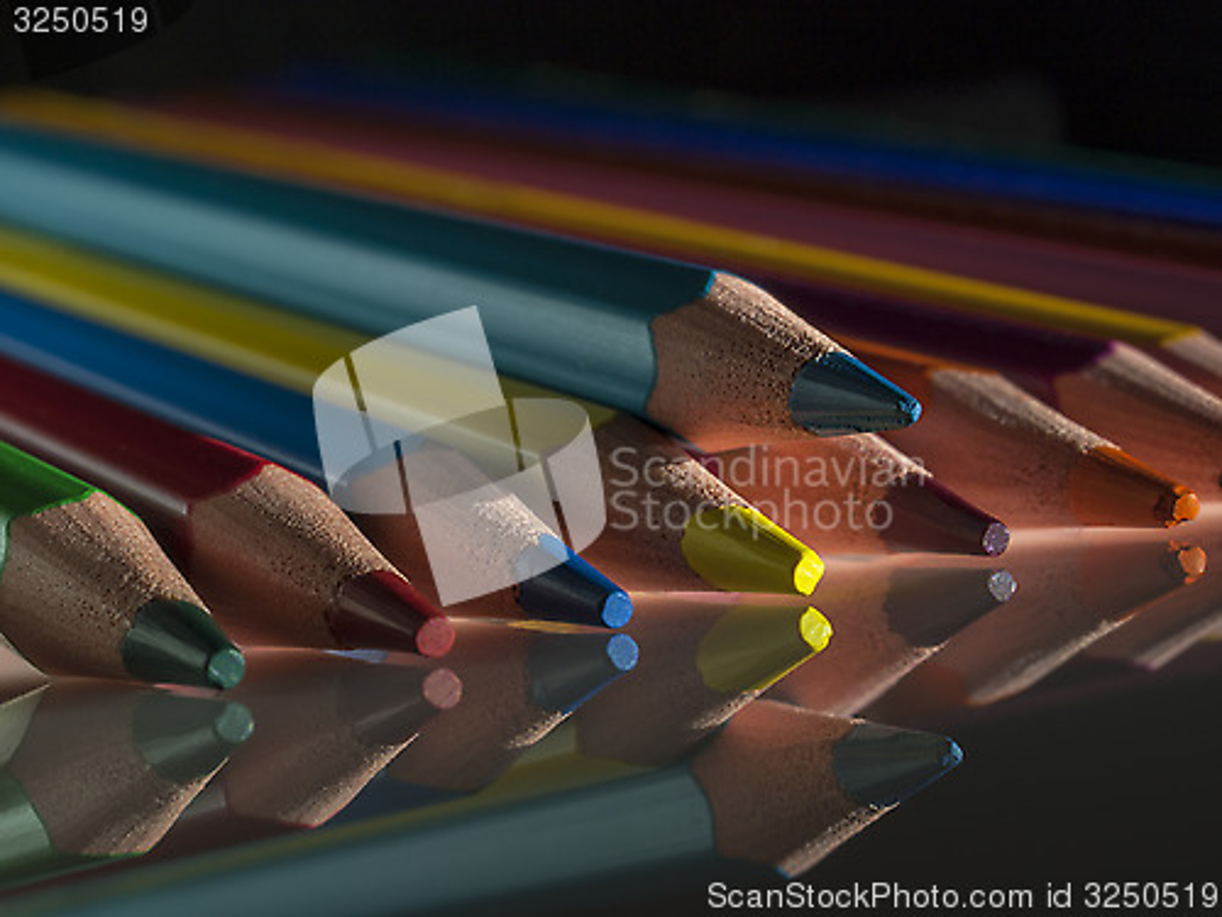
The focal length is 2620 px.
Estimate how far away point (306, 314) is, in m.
0.128
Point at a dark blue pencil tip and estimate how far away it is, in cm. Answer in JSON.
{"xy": [849, 397], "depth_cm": 10.5}
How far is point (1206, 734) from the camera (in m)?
0.092
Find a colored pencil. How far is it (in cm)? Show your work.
Position in the image: (629, 226)
Opposite edges: (23, 108), (1215, 343)
Apparent size = sqrt((1215 - 23)^2 + (343 - 108)^2) = 1215 px
Physical size ≈ 7.5 cm
Depth = focal length * physical size / apparent size = 2620 * 7.5 / 1215 = 16.2 cm
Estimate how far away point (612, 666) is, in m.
0.100
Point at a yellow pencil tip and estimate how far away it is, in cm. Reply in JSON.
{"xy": [749, 553], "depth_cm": 10.3}
